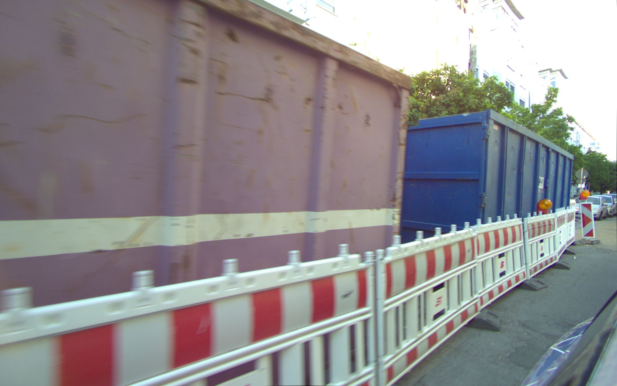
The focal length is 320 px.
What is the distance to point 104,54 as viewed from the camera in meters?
1.45

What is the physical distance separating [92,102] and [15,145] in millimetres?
334

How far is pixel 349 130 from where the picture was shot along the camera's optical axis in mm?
2558

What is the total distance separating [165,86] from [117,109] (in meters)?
0.26

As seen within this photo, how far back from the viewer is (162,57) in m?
1.59

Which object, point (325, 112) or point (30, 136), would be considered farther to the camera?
point (325, 112)

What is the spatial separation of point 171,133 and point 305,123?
3.06 ft

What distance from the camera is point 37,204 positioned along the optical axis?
134 centimetres

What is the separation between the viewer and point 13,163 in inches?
51.0

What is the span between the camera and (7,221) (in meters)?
1.31

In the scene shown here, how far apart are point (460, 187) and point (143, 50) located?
4.30 metres

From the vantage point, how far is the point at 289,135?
7.04 ft

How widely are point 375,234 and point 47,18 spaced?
5.13 metres

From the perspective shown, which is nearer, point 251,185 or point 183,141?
point 183,141

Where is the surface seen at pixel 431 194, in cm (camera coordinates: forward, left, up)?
(489, -195, -7)

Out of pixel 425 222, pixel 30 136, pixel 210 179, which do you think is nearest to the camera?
pixel 30 136

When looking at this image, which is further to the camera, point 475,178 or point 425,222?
point 425,222

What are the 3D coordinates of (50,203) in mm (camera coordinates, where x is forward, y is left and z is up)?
(1367, 1085, -56)

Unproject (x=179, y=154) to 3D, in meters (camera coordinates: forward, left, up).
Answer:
(1.71, 0.67, 0.18)

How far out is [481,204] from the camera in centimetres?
434

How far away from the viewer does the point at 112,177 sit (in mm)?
1538

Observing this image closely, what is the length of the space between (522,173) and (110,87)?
240 inches

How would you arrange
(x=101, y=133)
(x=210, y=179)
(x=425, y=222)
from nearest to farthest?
(x=101, y=133)
(x=210, y=179)
(x=425, y=222)
